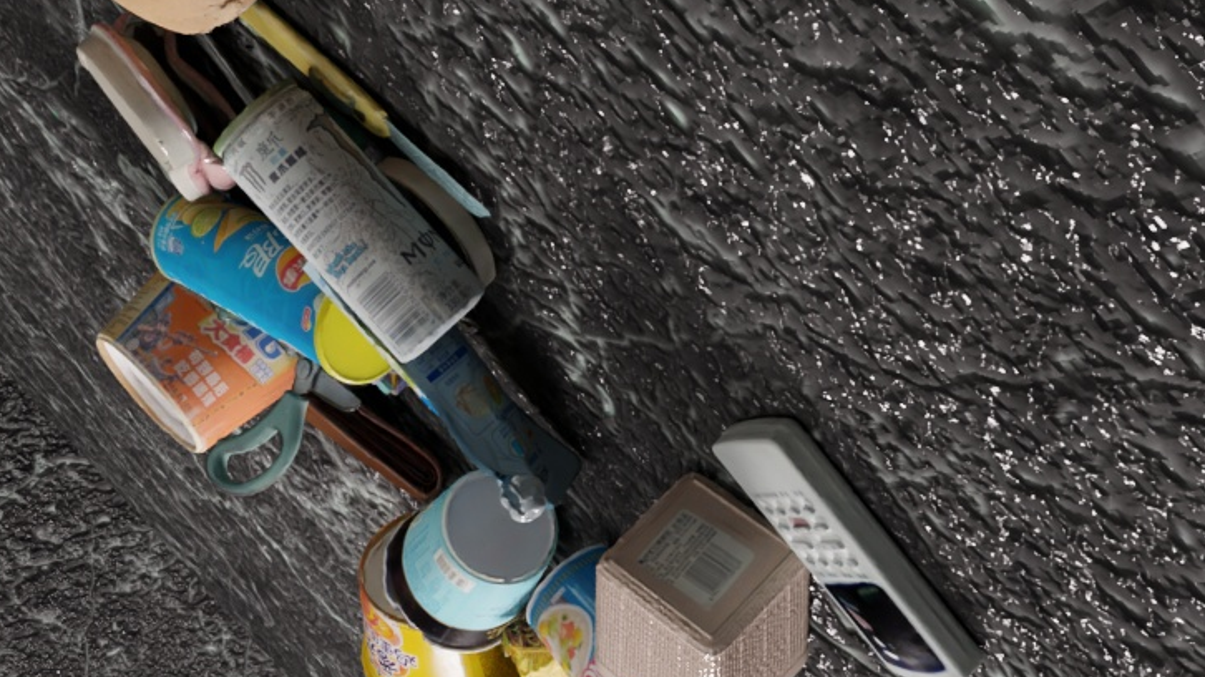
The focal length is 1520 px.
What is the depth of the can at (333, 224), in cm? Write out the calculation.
Edges: (244, 109), (449, 331)
Real size parallel to the image plane ≈ 15.2 cm
Apparent size = √((449 - 244)² + (331 - 109)²) = 302 px
Distance = focal length × real size / apparent size = 1520 × 15.2 / 302 = 76.5 cm
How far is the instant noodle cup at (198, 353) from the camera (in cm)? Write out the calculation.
Edges: (130, 301), (256, 418)
Real size parallel to the image plane ≈ 13.4 cm
Apparent size = √((256 - 130)² + (418 - 301)²) = 172 px
Distance = focal length × real size / apparent size = 1520 × 13.4 / 172 = 118.4 cm
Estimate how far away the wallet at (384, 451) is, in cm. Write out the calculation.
Edges: (311, 400), (439, 492)
Real size parallel to the image plane ≈ 11.5 cm
Apparent size = √((439 - 311)² + (492 - 400)²) = 158 px
Distance = focal length × real size / apparent size = 1520 × 11.5 / 158 = 110.6 cm
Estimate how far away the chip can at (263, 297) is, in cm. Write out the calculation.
Edges: (150, 233), (394, 379)
Real size parallel to the image plane ≈ 18.1 cm
Apparent size = √((394 - 150)² + (379 - 233)²) = 284 px
Distance = focal length × real size / apparent size = 1520 × 18.1 / 284 = 96.9 cm
